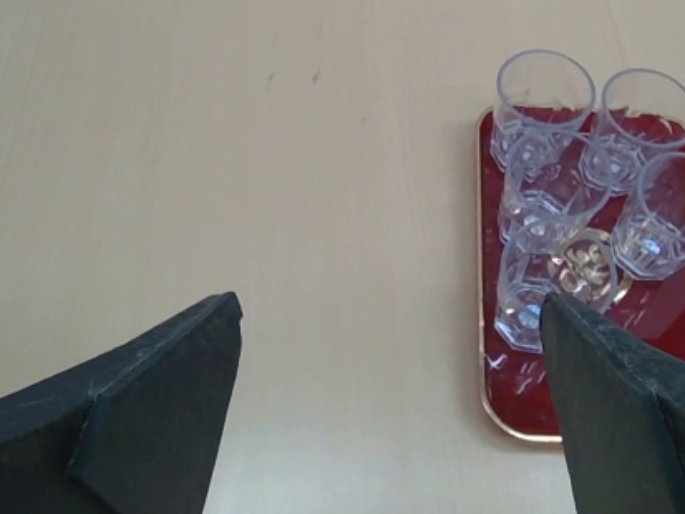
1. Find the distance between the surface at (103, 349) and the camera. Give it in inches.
15.6 inches
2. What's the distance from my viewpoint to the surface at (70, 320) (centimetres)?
40.6 centimetres
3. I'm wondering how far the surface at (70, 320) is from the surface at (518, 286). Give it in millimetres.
272 millimetres
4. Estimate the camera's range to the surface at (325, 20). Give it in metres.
0.514 metres
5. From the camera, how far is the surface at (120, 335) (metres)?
0.401 metres
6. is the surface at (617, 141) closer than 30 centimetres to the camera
No
